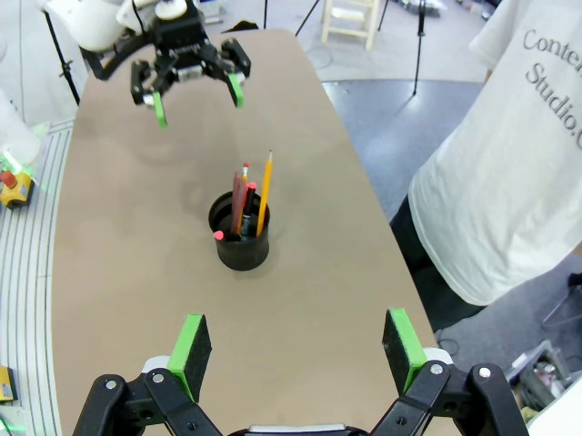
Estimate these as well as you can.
how much farther point <285, 80> is than point <443, 379>: 65.2 centimeters
how much farther point <365, 100> is than point <417, 218>: 150.6 centimeters
how much farther point <349, 66> is than point <567, 272>: 78.8 centimeters
direct distance point <417, 218>–point <567, 272>: 178.2 centimeters
point <161, 256> observed depth: 50.5 centimeters
